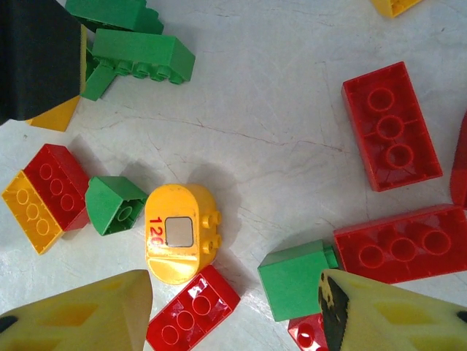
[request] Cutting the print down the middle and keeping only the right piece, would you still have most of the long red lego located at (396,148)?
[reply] yes
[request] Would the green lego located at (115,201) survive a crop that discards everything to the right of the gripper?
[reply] yes
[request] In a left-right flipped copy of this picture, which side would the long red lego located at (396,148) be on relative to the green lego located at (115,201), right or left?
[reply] left
